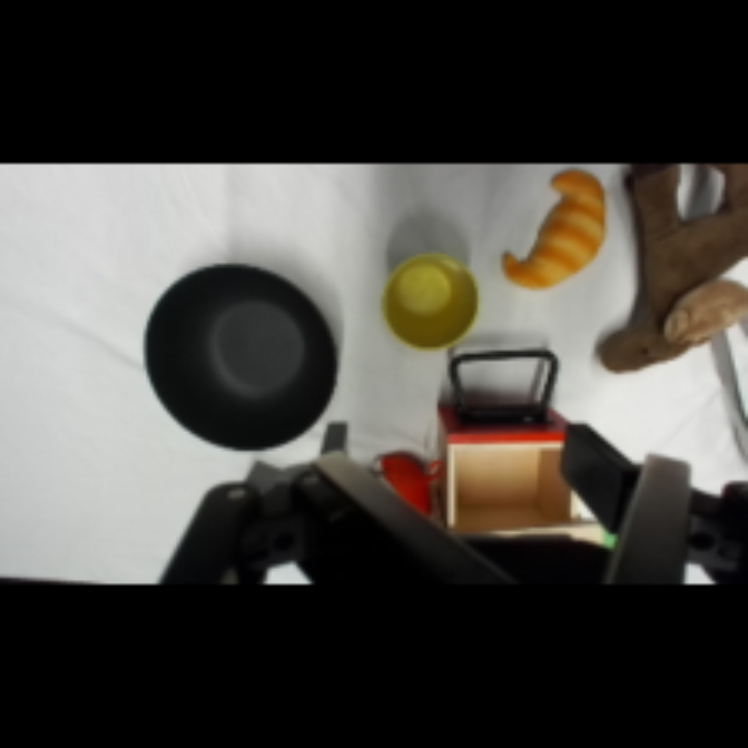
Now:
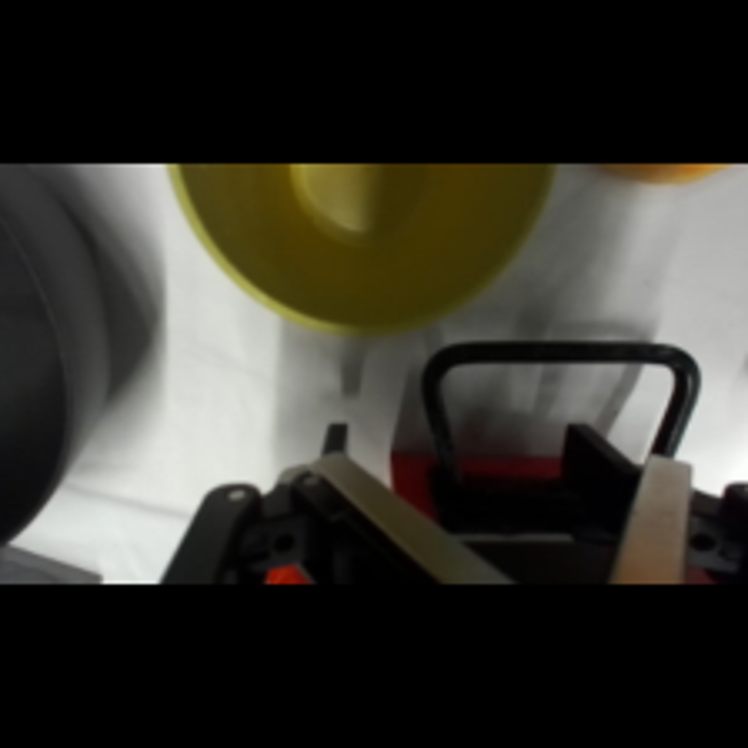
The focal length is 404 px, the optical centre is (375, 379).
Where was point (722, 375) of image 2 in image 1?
[582, 362]
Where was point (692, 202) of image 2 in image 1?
[553, 292]
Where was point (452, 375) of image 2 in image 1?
[461, 367]
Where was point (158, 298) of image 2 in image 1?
[341, 341]
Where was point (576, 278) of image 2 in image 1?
[510, 324]
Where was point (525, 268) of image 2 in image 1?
[488, 322]
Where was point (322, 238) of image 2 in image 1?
[407, 316]
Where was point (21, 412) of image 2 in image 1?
[283, 390]
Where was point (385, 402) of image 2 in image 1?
[433, 380]
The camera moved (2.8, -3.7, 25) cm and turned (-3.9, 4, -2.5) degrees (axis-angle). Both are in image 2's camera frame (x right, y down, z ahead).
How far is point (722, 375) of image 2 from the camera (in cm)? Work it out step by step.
Match in image 1: (582, 362)
Lens distortion: small
With the camera's turn undone = (582, 362) rotated by (3.9, -4, 2.5) degrees = (549, 344)
Disparity in x = 549 - 722 = -173 px
Pixels from centre = 549 - 375 = 174 px
Depth = (focal length × move right - pixels from centre × move ahead) / disparity = (404 × 2.8 - 174 × 25) / (-173) = (1131.2 - 4350) / (-173) = -3218.8 / (-173) = 18.6 cm
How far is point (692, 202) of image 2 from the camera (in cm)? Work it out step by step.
Match in image 1: (553, 292)
Lens distortion: small
With the camera's turn undone = (553, 292) rotated by (3.9, -4, 2.5) degrees = (527, 273)
Disparity in x = 527 - 692 = -165 px
Pixels from centre = 527 - 375 = 152 px
Depth = (focal length × move right - pixels from centre × move ahead) / disparity = (404 × 2.8 - 152 × 25) / (-165) = (1131.2 - 3800) / (-165) = -2668.8 / (-165) = 16.2 cm
